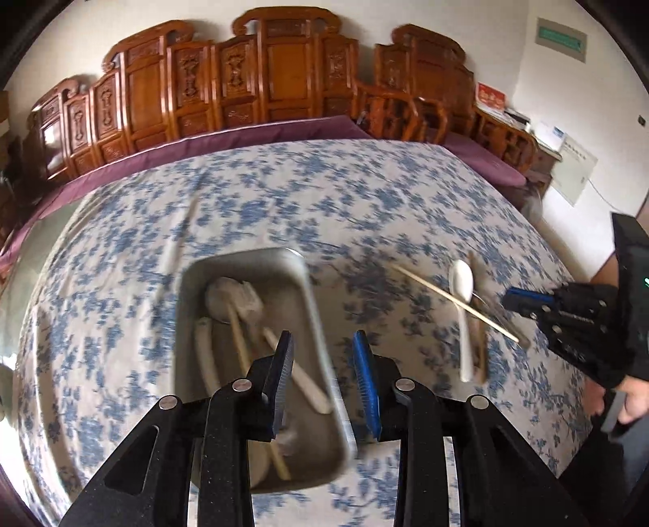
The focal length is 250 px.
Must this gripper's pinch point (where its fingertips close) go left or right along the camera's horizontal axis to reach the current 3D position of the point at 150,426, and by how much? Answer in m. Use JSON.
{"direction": "left", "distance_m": 0.053}

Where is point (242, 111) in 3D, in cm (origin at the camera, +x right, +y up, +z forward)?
(-38.3, 77.5, 94.2)

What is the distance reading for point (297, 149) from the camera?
524 millimetres

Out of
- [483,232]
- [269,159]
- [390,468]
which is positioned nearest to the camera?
[390,468]

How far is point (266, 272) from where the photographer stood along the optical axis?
261mm

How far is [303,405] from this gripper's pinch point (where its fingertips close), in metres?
0.106

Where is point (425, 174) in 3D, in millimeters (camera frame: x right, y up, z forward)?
(227, 226, 492)

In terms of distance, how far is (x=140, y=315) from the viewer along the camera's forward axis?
23.7 centimetres

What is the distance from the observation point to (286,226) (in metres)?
0.345

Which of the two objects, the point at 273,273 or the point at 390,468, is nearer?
the point at 390,468

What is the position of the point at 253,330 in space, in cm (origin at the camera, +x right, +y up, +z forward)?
(-7.1, -5.5, 24.0)

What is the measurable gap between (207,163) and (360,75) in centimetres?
101.6

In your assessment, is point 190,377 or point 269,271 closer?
point 190,377

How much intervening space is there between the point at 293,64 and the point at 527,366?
133.9 cm

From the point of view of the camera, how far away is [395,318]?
0.858 ft

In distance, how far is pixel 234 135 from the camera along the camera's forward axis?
0.879 m

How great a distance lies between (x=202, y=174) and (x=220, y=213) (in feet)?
0.535

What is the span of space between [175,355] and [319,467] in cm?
14.9

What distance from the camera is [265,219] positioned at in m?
0.354

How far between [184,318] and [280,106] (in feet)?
3.771

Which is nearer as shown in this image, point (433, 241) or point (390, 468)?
point (390, 468)

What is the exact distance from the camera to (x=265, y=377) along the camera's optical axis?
0.085 metres

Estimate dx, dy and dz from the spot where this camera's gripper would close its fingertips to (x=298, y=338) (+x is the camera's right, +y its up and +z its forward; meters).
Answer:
(-0.025, -0.027, 0.109)

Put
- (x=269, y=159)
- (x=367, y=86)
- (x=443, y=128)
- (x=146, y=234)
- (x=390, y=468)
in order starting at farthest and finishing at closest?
1. (x=367, y=86)
2. (x=443, y=128)
3. (x=269, y=159)
4. (x=146, y=234)
5. (x=390, y=468)

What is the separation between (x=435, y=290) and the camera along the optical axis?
0.928ft

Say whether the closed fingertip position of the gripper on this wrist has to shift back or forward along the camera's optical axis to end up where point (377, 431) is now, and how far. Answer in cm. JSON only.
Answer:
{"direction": "back", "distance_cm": 6.9}

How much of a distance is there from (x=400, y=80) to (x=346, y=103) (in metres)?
0.356
